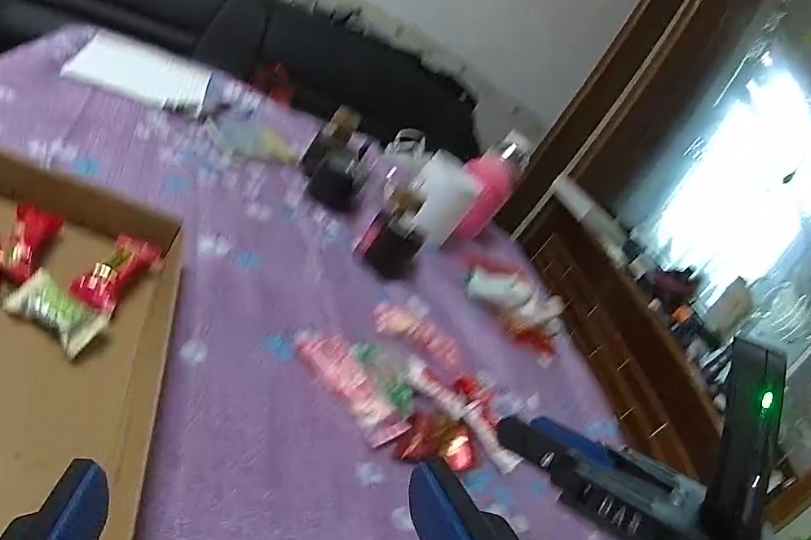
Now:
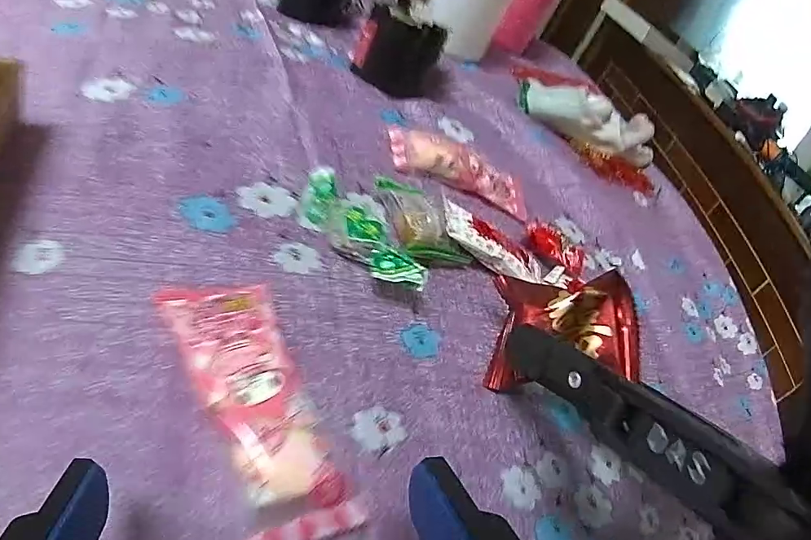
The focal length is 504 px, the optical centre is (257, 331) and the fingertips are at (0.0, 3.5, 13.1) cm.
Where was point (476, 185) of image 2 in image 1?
[428, 346]
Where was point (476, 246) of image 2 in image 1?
[423, 388]
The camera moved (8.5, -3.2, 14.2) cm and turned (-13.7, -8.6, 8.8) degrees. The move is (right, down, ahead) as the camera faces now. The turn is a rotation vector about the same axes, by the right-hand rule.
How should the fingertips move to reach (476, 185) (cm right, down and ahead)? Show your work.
Match in image 1: (428, 346)
Lens distortion: too large to triangulate
Depth ≈ 26.6 cm
Right of the camera ≈ 12.8 cm
Down from the camera ≈ -8.6 cm
Offset = (right, down, depth) − fingertips = (12.8, -8.6, 26.6) − (0.0, 3.5, 13.1) = (12.8, -12.1, 13.5) cm
Between the fingers? no
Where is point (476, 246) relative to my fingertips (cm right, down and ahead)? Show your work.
Match in image 1: (423, 388)
Lens distortion: too large to triangulate
Depth ≈ 22.1 cm
Right of the camera ≈ 10.4 cm
Down from the camera ≈ -4.1 cm
Offset = (right, down, depth) − fingertips = (10.4, -4.1, 22.1) − (0.0, 3.5, 13.1) = (10.4, -7.6, 9.0) cm
Between the fingers? no
